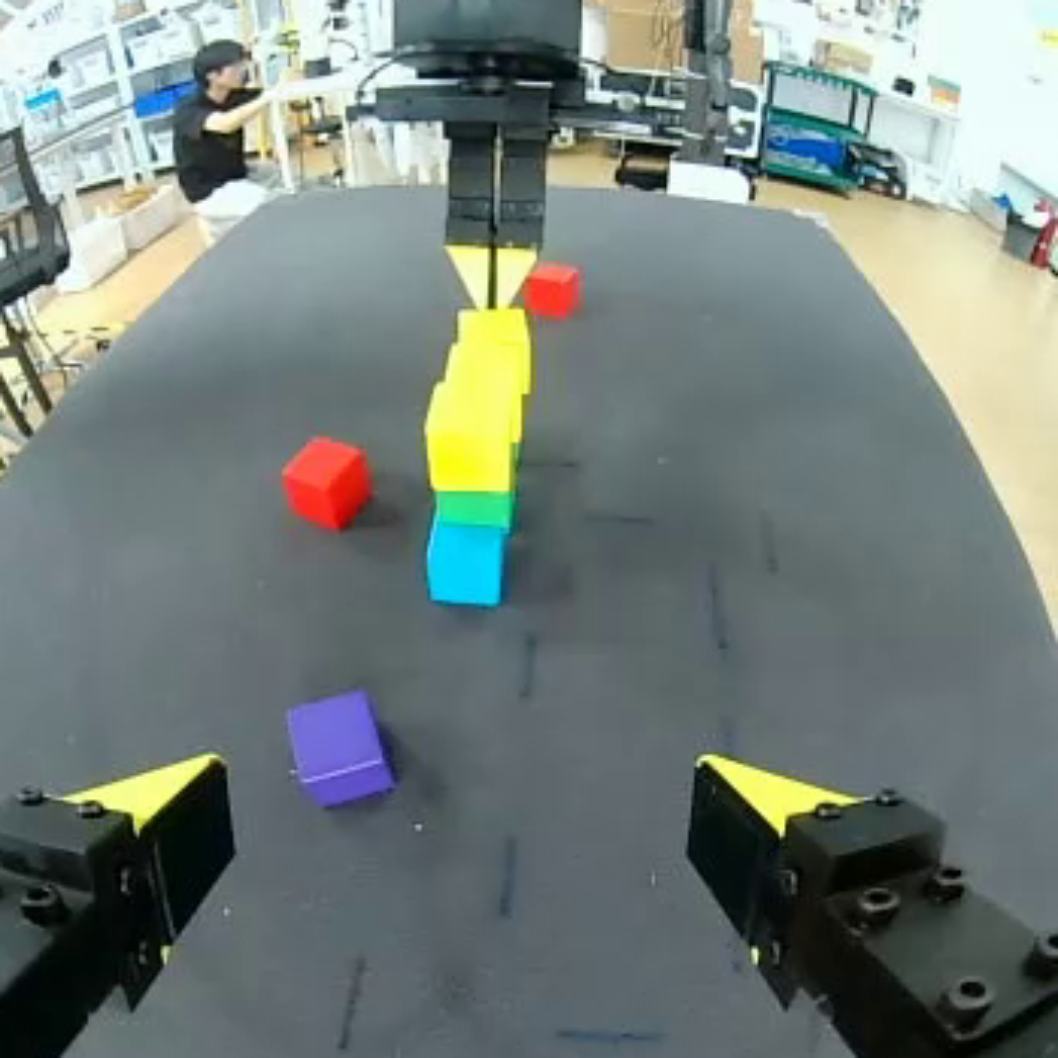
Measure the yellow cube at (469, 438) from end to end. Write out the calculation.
True size ≈ 3.7 cm
Edge pixels: (469, 392), (469, 489)
Apparent size = 489 − 392 = 97 px
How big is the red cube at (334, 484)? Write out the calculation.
True size ≈ 4.1 cm
Edge pixels: (292, 463), (365, 500)
Apparent size = √((365 − 292)² + (500 − 463)²) = 82 px
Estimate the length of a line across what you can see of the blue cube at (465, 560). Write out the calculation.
True size ≈ 3.3 cm
Edge pixels: (463, 601), (467, 525)
Apparent size = √((467 − 463)² + (601 − 525)²) = 76 px
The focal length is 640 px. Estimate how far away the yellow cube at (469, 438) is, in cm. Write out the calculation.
Distance from the camera = focal length × true size / apparent size = 640 × 3.7 / 97 = 24.4 cm
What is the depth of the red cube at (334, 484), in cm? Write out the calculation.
Distance from the camera = focal length × true size / apparent size = 640 × 4.1 / 82 = 32.0 cm
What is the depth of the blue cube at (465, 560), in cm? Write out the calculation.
Distance from the camera = focal length × true size / apparent size = 640 × 3.3 / 76 = 27.8 cm
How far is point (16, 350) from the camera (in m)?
1.31
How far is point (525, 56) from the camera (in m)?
0.18
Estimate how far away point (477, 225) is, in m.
0.26
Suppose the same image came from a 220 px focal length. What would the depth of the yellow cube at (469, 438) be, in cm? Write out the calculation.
Distance from the camera = focal length × true size / apparent size = 220 × 3.7 / 97 = 8.4 cm
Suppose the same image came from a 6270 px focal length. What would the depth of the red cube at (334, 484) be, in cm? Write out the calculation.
Distance from the camera = focal length × true size / apparent size = 6270 × 4.1 / 82 = 313.5 cm
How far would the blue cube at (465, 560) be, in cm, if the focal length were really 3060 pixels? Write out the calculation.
Distance from the camera = focal length × true size / apparent size = 3060 × 3.3 / 76 = 132.9 cm
